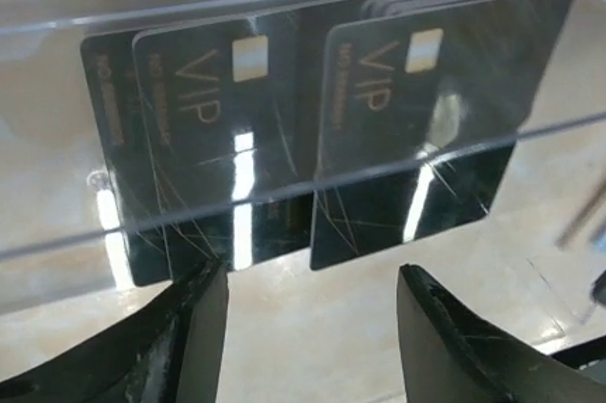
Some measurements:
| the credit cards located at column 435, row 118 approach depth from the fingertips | 4.7 cm |
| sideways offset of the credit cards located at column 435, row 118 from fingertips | 3.6 cm to the right |
